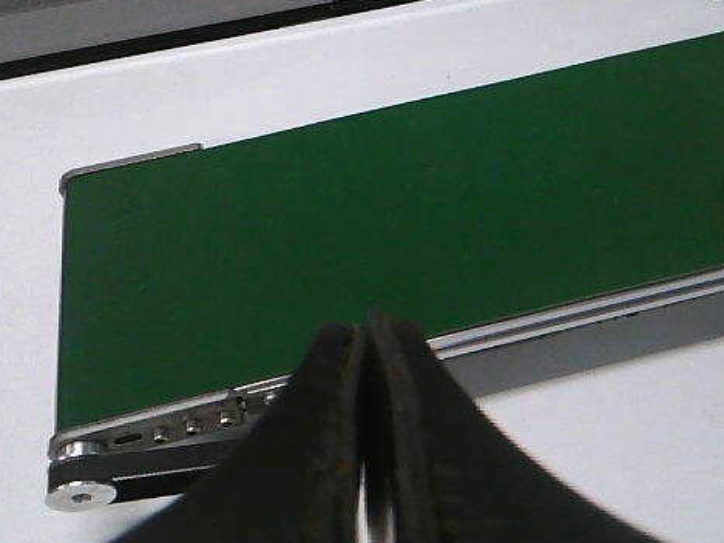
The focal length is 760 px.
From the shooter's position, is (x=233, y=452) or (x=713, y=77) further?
(x=713, y=77)

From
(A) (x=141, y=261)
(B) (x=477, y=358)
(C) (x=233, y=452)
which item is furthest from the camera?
(B) (x=477, y=358)

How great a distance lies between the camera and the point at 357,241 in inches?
14.79

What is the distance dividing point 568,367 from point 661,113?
0.145 m

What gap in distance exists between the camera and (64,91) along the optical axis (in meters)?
0.557

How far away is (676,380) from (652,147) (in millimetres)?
119

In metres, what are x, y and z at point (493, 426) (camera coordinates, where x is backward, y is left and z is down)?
(-0.083, -0.014, 0.016)

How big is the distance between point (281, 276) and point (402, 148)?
0.328 feet

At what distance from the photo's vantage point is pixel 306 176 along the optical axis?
0.402 metres

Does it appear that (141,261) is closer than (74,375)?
No

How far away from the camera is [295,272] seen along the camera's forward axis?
368 millimetres

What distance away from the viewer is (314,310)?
1.165ft

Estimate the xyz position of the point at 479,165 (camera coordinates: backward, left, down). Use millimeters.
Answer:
(-396, -62, -55)

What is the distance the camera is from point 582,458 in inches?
14.89

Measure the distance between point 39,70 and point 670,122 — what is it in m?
0.451

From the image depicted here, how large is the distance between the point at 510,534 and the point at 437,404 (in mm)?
26

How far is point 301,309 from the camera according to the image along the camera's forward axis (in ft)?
1.169

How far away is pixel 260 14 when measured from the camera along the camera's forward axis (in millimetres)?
578

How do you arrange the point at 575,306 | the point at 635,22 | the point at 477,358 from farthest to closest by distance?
1. the point at 635,22
2. the point at 477,358
3. the point at 575,306

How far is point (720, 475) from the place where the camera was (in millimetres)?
369

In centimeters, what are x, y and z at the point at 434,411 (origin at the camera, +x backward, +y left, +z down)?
(-8.5, -0.8, 1.5)

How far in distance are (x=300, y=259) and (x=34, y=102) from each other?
0.302 metres

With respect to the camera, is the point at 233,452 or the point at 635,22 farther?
the point at 635,22
